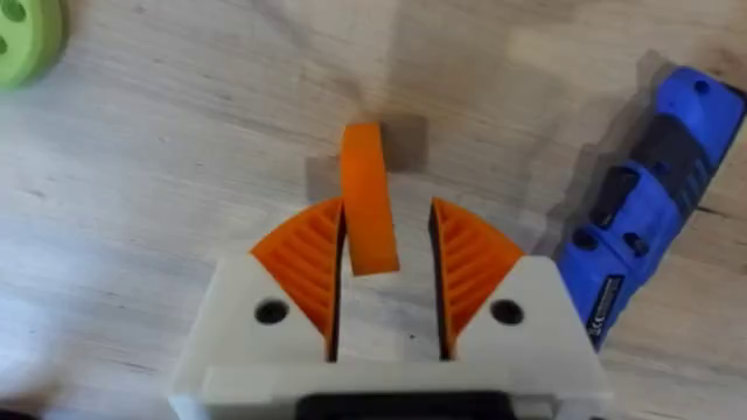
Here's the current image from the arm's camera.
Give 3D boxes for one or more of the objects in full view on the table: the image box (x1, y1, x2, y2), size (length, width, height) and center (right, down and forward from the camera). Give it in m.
orange rectangular block: [341, 123, 399, 275]; [0.044, 0.020, 0.093]; [-0.003, -0.013, 0.210] m

